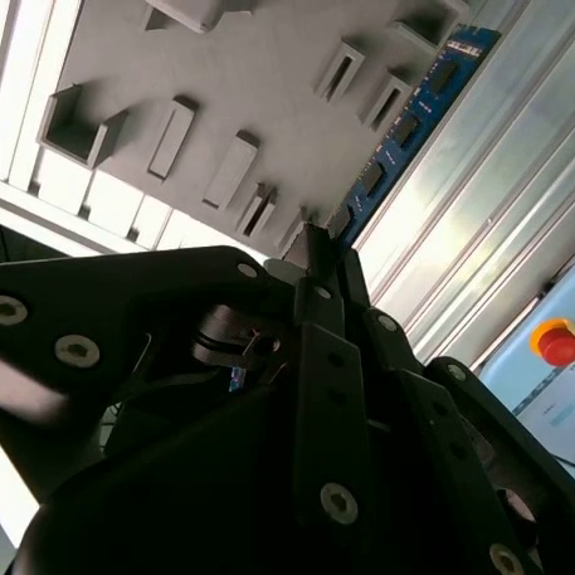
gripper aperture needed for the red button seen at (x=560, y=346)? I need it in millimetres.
Looks like 29 mm.
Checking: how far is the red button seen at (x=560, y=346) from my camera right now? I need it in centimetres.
The camera is 37.4 cm from the red button seen at (x=560, y=346).
